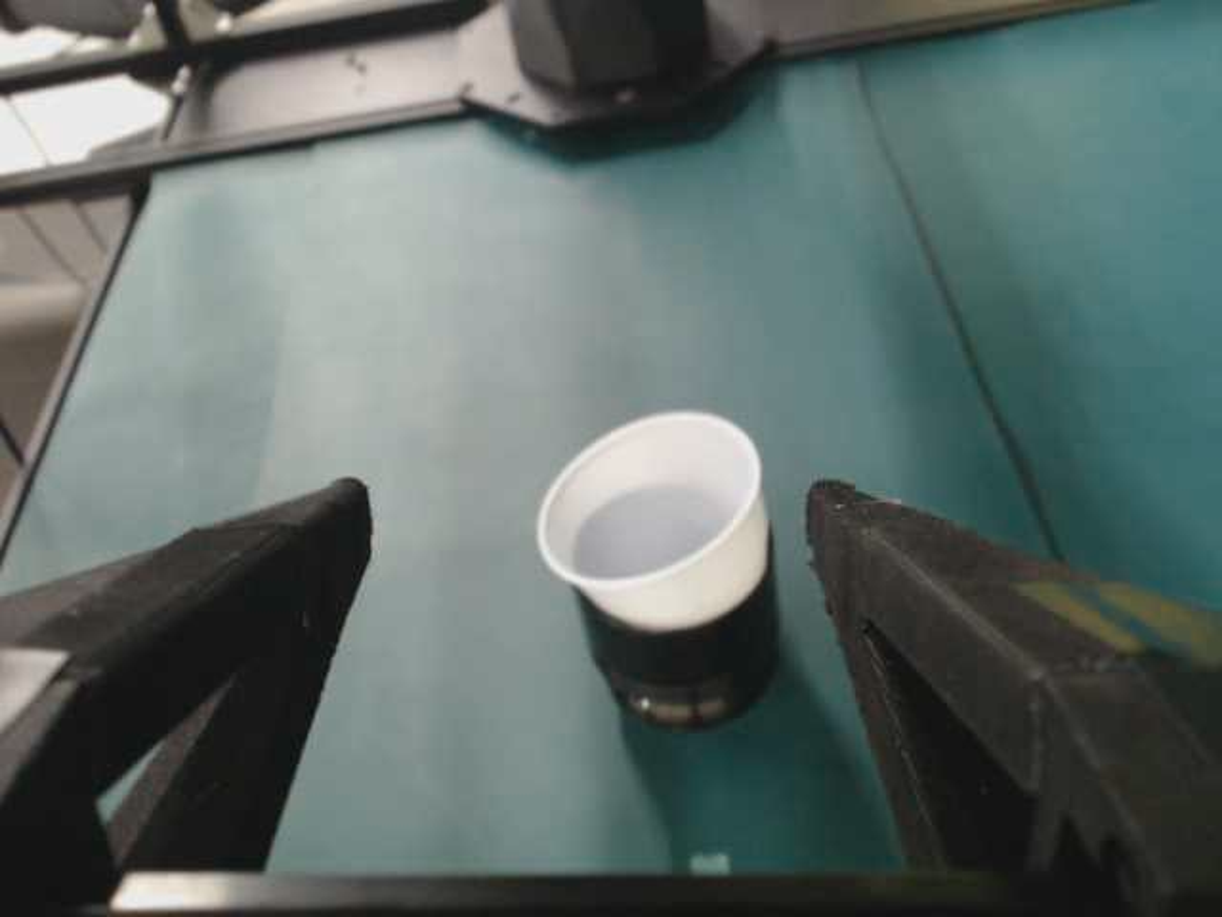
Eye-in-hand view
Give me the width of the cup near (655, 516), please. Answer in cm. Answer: 6.6cm.
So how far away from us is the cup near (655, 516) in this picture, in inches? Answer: 17.2in.
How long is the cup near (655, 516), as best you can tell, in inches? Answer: 4.4in.
